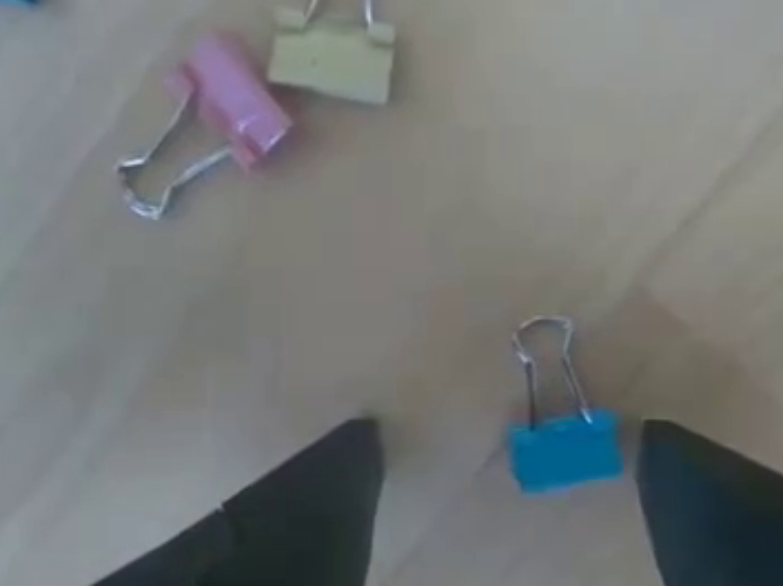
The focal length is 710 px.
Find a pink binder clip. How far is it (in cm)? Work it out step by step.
Pixel: (214, 81)
Opposite edges: (120, 175), (262, 80)
Span in pixels = sqrt((262 - 120)**2 + (175 - 80)**2) = 171 px
Real span ~ 2.0 cm
Depth = focal length * real span / span in pixels = 710 * 2.0 / 171 = 8.3 cm
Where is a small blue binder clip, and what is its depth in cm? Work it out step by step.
Pixel: (564, 447)
Opposite edges: (548, 315), (570, 485)
Span in pixels = sqrt((570 - 548)**2 + (485 - 315)**2) = 171 px
Real span ~ 2.3 cm
Depth = focal length * real span / span in pixels = 710 * 2.3 / 171 = 9.5 cm
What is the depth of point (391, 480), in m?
0.10
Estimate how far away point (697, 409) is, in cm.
9.5
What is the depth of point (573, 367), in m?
0.09
